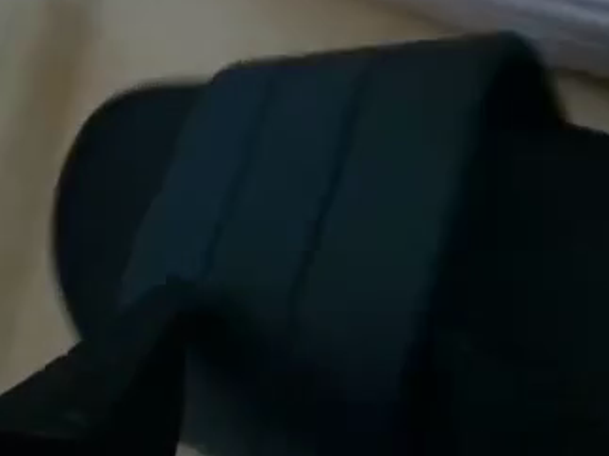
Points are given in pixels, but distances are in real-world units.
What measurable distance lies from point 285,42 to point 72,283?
0.100 m

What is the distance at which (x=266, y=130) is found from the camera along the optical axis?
11.5cm

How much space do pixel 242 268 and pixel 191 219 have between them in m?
0.017

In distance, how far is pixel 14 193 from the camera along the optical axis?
21.2cm

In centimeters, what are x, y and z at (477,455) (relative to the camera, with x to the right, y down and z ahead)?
(2.1, 2.7, 7.8)

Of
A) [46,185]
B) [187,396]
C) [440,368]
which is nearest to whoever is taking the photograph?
[440,368]

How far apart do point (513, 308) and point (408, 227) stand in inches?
0.88

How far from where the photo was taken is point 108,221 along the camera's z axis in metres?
0.167

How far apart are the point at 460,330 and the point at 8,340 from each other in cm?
15.6

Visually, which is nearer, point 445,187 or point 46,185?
point 445,187

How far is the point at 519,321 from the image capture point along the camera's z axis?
0.334 feet

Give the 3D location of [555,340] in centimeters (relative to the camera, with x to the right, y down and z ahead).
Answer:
(3.9, 1.7, 10.1)

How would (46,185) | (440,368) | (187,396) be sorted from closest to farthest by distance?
1. (440,368)
2. (187,396)
3. (46,185)

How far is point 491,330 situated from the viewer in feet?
0.330

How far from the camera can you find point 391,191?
10.0cm

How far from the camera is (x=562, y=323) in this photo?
4.01 inches

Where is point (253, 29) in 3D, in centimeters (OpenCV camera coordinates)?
(-1.7, -6.7, 20.2)

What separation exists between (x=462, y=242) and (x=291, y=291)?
0.028 meters

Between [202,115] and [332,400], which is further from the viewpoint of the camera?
[202,115]

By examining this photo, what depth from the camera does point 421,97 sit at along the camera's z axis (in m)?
0.104

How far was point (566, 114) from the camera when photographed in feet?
0.523

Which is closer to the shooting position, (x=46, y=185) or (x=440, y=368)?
(x=440, y=368)

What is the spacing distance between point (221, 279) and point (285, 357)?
19 mm
